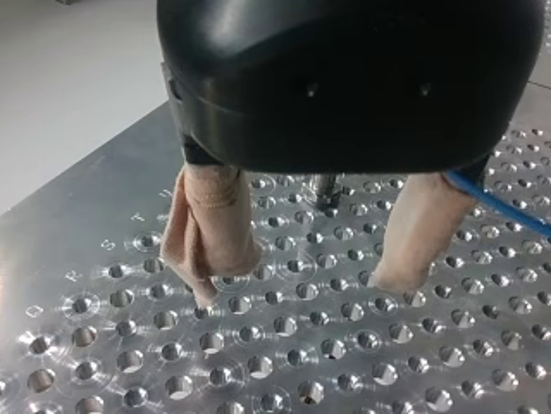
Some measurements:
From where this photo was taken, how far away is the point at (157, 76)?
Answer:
I'd say 33.5 centimeters.
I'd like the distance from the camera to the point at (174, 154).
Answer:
Roughly 27.6 centimeters from the viewpoint.
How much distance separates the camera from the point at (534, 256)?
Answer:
About 24.0 centimeters.
